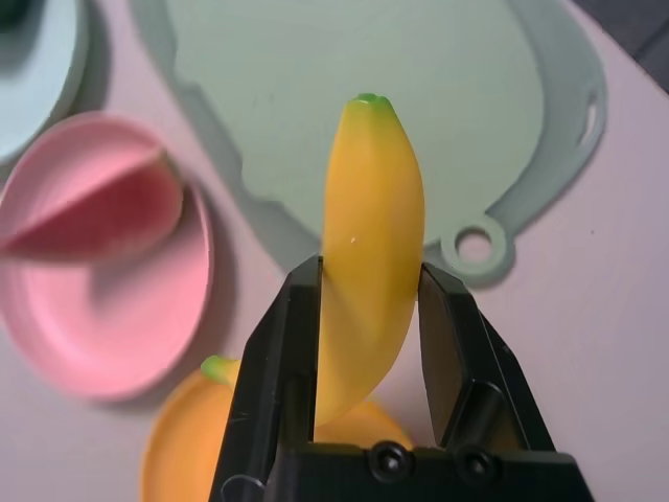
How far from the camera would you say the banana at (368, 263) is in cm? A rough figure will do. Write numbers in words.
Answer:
twelve centimetres
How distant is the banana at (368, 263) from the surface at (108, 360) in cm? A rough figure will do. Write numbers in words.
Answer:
twenty-seven centimetres
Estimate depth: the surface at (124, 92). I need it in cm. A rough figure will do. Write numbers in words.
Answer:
thirty-two centimetres
